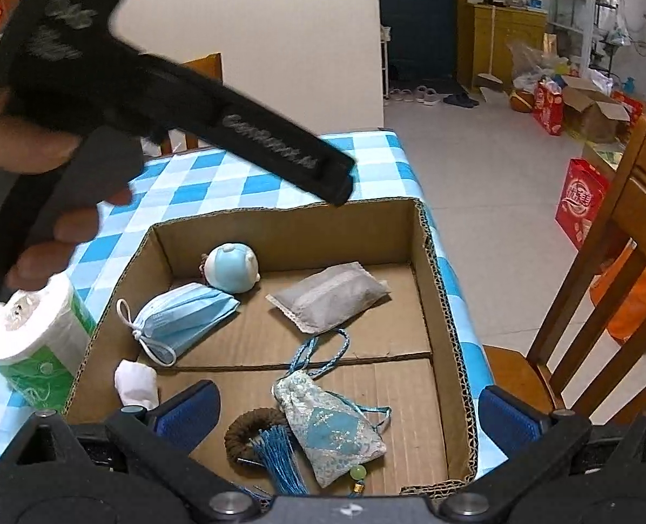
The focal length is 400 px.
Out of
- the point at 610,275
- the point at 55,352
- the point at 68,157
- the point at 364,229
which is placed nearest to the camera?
the point at 68,157

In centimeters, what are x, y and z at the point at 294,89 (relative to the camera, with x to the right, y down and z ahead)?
(-16.0, -91.5, 199.1)

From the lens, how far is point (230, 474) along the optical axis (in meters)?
0.231

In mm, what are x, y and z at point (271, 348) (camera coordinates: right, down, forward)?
(-40, 67, 308)

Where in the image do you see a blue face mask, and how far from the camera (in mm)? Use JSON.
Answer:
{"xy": [187, 318], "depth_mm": 308}

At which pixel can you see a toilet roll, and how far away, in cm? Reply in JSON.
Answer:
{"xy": [38, 339], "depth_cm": 23.1}

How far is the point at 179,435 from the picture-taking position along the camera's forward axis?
0.108 meters

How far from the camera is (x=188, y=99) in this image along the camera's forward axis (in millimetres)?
109

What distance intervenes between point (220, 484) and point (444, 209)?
1.836 m

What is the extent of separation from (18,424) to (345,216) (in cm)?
37.2

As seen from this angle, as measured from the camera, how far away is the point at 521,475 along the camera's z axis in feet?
0.205

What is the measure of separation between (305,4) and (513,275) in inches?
62.67

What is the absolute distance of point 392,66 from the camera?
11.156 feet

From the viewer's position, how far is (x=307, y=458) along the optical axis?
0.219m

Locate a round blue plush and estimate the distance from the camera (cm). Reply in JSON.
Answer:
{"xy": [233, 266], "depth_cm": 33.8}

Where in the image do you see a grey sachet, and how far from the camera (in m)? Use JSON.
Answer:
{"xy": [327, 293], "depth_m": 0.316}

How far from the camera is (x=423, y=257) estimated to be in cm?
30.0

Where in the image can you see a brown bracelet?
[249,426]

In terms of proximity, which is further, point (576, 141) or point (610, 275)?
point (576, 141)

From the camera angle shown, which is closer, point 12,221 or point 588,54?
point 12,221

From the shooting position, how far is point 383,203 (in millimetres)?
342

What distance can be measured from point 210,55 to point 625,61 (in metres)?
4.204

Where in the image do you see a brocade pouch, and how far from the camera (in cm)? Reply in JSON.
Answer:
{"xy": [332, 426], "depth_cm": 22.8}
